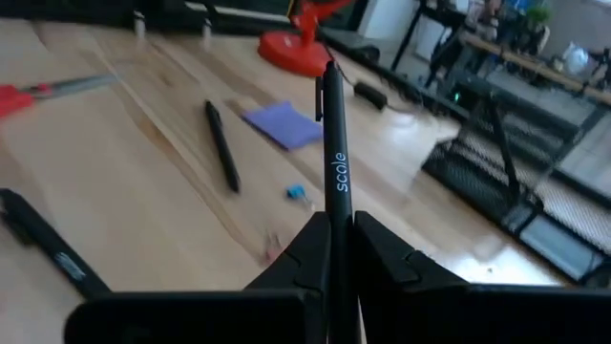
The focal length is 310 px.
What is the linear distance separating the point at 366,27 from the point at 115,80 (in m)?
5.819

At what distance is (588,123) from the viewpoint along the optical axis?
2.701 m

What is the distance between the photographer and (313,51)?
1.838ft

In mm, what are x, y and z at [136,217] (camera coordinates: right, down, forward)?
(-114, 28, 199)

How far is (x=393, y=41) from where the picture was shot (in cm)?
537.7

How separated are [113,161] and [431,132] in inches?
17.34

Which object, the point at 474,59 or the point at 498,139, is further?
the point at 474,59

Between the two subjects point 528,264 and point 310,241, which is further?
point 528,264

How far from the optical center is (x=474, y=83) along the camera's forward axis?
9.574 feet

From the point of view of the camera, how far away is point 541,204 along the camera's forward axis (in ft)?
1.204

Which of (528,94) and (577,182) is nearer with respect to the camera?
(577,182)

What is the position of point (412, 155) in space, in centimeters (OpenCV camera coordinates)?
(13.3, -2.4, 40.7)

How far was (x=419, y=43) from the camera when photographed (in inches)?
164.76

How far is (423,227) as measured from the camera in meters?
0.287

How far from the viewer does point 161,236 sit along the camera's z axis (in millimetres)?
194

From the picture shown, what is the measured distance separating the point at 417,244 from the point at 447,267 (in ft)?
0.094

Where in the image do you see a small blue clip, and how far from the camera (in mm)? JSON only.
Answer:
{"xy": [298, 192], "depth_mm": 264}

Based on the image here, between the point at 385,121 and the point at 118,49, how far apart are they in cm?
37.1
